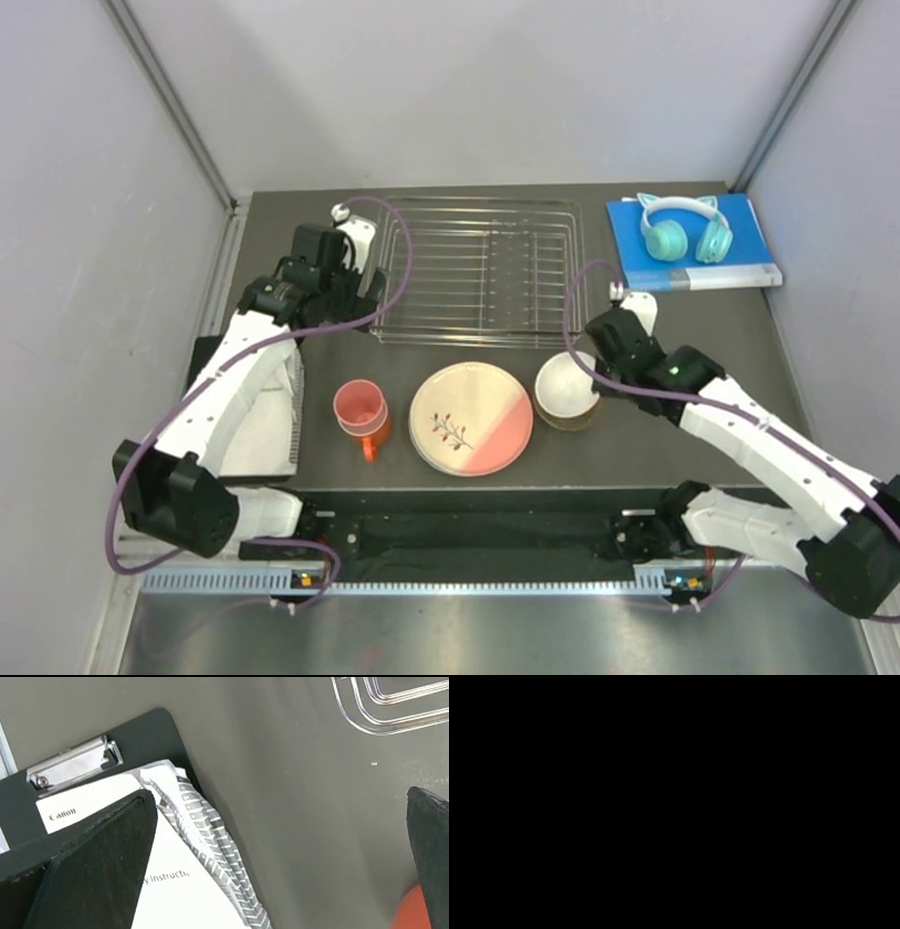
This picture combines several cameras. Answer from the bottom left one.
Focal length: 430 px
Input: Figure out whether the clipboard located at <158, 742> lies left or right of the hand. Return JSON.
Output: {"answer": "left"}
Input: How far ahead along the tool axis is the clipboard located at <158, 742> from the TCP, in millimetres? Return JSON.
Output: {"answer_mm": 152}
